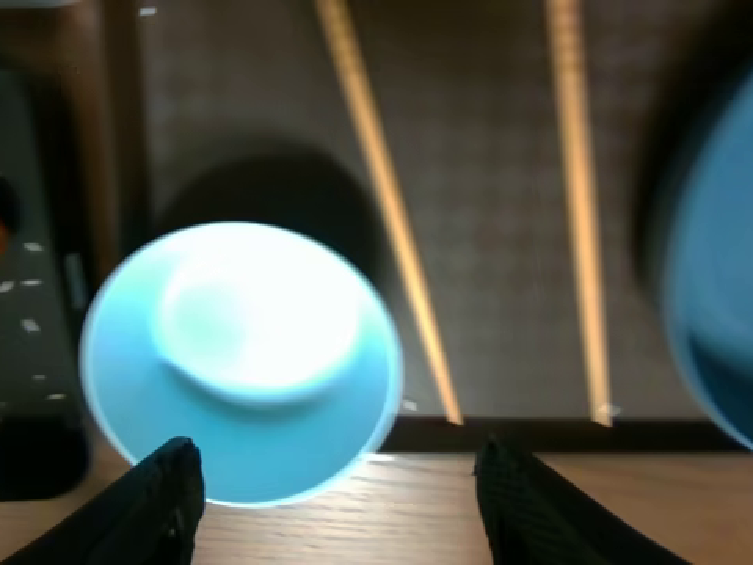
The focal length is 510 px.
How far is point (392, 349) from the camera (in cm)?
19.6
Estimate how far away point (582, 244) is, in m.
0.23
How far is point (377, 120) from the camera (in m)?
0.21
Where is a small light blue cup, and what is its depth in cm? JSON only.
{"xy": [242, 344], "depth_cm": 24.0}
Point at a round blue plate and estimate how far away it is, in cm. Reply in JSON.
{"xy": [280, 448], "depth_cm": 23.1}
